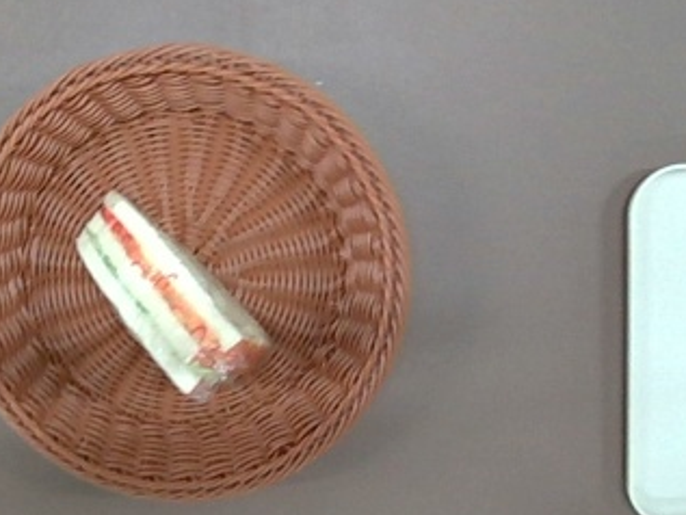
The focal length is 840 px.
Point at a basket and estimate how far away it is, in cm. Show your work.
Pixel: (223, 146)
Edges: (179, 46), (179, 498)
Apparent size = 498 - 46 = 452 px
True size ≈ 29.0 cm
Distance from the camera = focal length * true size / apparent size = 840 * 29.0 / 452 = 53.9 cm
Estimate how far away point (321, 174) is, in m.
0.56
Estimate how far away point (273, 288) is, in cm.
57.9
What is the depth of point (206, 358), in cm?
47.3
